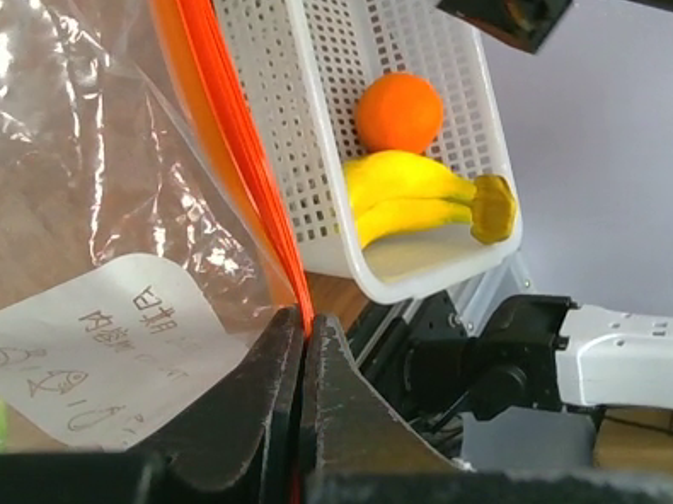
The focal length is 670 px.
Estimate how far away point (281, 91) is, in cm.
43.0
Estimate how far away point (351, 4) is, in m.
0.63
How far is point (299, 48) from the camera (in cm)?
39.3
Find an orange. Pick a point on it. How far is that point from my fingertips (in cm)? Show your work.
Where the fingertips would meet: pixel (308, 323), depth ≈ 14.8 cm
Orange: pixel (399, 109), depth ≈ 55.5 cm
Ahead = object depth − fingertip depth = 55.5 − 14.8 = 40.7 cm
Right of the fingertips ≈ 5.4 cm
Down from the fingertips ≈ -11.1 cm
Straight-line distance = √(ahead² + right² + down²) = √(40.7² + 5.4² + (-11.1)²) = 42.5 cm
